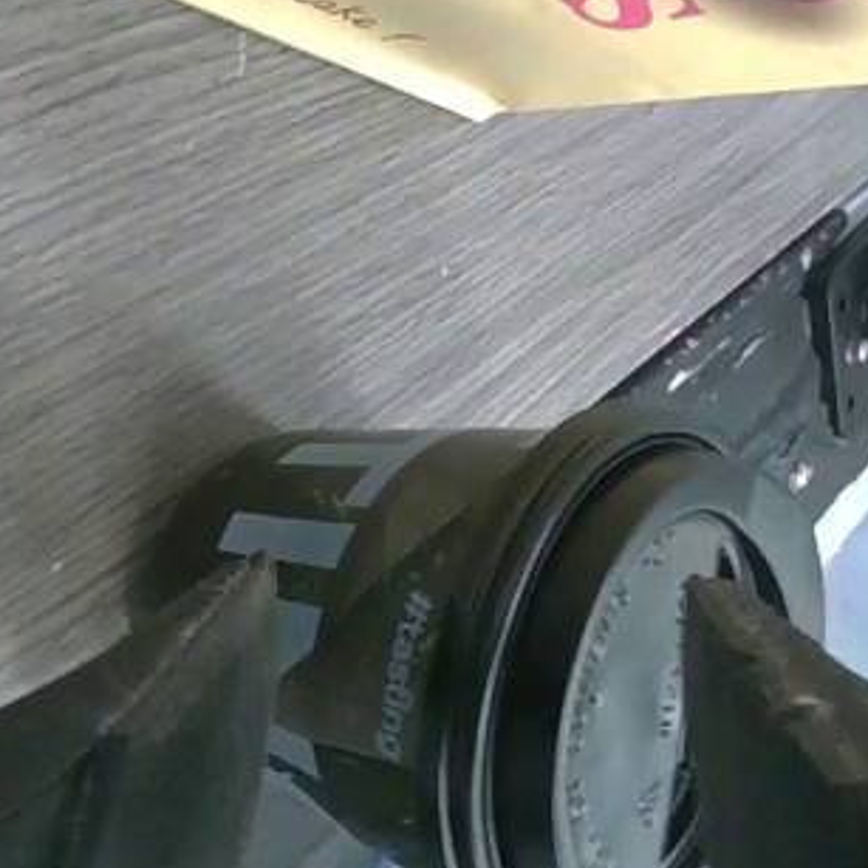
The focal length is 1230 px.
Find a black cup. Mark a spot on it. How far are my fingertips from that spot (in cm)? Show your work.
Where the fingertips would meet: pixel (474, 590), depth: about 14.9 cm
Black cup: pixel (490, 555), depth: about 16.4 cm
Forward = object depth - fingertip depth = 16.4 - 14.9 = 1.5 cm
Right of the fingertips: about 0.2 cm
Down from the fingertips: about -0.3 cm
Total distance = sqrt(forward^2 + right^2 + down^2) = sqrt(1.5^2 + 0.2^2 + (-0.3)^2) = 1.5 cm
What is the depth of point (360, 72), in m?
0.256
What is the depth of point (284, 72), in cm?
24.0
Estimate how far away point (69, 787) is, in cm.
8.0
